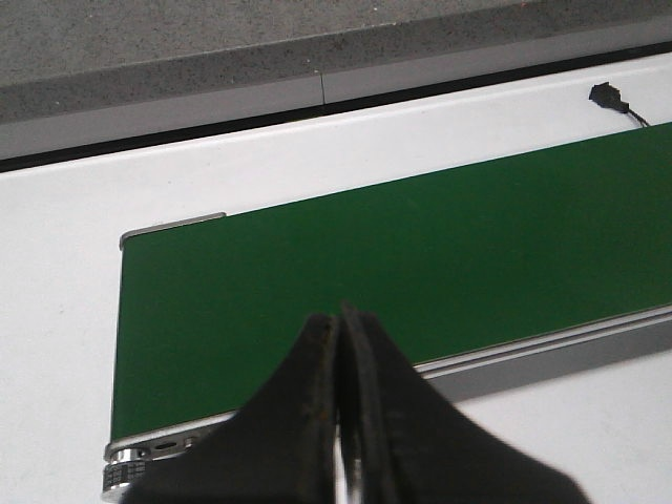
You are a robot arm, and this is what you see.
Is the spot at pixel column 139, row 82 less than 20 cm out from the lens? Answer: nope
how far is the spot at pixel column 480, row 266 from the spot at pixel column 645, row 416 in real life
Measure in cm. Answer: 14.5 cm
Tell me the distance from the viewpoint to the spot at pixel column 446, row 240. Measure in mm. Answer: 358 mm
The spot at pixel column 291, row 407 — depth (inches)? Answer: 3.0 in
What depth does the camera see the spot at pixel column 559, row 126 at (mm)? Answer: 524 mm
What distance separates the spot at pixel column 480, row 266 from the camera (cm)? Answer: 34.2 cm
